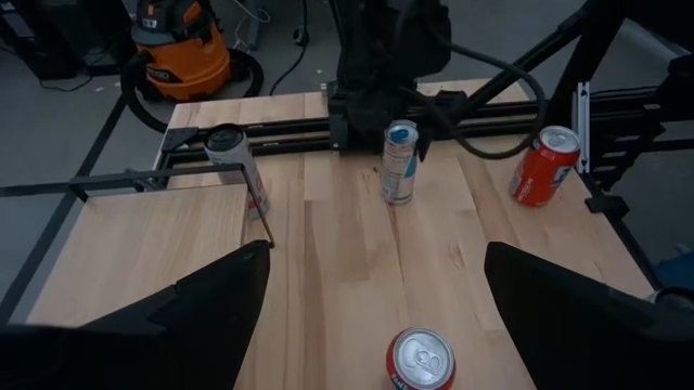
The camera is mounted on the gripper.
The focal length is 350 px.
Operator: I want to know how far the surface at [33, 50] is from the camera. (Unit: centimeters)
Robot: 239.7 cm
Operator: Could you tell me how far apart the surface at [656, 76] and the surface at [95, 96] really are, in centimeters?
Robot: 375.3 cm
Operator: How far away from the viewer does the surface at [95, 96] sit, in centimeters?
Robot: 235.4 cm
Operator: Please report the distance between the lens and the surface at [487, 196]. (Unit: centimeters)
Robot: 58.4 cm
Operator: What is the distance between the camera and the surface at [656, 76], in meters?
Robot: 2.298 m
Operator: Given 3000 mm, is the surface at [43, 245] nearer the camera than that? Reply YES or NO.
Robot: YES
